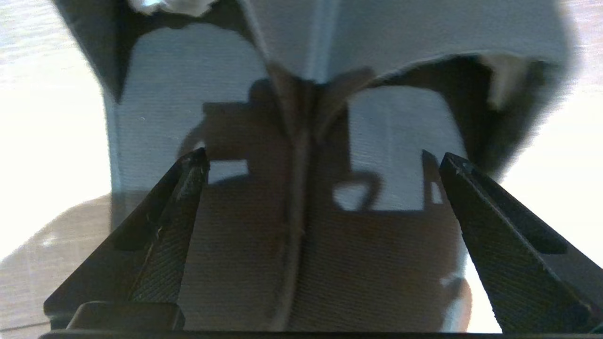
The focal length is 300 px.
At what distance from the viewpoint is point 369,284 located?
10.3 centimetres

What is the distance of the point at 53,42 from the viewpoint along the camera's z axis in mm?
144

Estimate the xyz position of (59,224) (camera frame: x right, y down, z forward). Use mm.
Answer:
(-113, 26, 140)

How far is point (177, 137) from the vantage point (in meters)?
0.10

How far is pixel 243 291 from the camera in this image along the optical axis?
102 millimetres

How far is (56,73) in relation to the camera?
0.14 meters

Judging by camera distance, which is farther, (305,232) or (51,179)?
(51,179)

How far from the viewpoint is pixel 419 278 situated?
4.10 inches

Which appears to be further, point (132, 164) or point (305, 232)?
point (132, 164)

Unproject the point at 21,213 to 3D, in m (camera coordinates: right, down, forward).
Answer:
(-0.130, 0.020, 0.139)

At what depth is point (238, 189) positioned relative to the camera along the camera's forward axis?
103 millimetres

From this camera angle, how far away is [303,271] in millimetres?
103

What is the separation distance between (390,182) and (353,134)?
0.069 feet

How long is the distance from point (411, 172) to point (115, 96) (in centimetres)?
10.5

